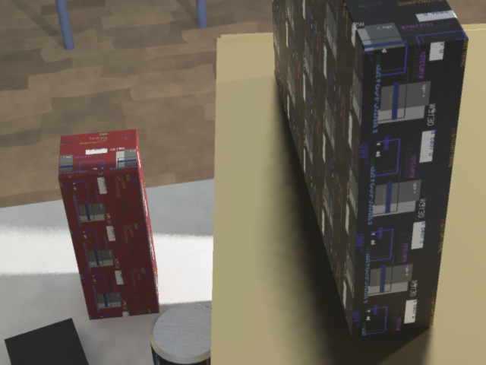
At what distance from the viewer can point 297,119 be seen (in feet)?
2.443

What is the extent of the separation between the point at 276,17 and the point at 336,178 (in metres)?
0.215

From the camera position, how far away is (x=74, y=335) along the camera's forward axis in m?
1.069

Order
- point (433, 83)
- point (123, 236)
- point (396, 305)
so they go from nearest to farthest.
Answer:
point (433, 83), point (396, 305), point (123, 236)

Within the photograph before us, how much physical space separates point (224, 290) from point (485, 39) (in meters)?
0.361

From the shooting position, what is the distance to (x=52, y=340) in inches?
41.95

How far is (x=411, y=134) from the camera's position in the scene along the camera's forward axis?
52.7 cm

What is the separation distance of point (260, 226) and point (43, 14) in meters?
2.350

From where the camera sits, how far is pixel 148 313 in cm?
111.5

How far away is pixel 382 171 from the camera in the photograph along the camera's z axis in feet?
1.776

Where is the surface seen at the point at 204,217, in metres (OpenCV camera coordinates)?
(-0.047, 0.042, 1.229)

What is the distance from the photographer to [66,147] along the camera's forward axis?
1007mm

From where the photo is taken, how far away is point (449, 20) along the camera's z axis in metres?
0.503

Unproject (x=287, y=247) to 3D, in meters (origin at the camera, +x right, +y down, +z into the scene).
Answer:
(0.031, 0.045, 0.693)

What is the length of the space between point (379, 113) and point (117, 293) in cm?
63.0

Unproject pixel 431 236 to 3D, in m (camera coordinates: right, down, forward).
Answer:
(0.110, 0.032, 0.581)

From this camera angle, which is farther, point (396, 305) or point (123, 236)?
point (123, 236)

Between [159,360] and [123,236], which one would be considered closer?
[159,360]

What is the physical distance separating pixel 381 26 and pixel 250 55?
0.374m

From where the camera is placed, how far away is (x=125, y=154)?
99.4 centimetres

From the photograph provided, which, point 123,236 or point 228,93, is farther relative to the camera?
point 123,236

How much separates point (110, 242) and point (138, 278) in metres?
0.062

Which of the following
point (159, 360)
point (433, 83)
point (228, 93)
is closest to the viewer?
point (433, 83)
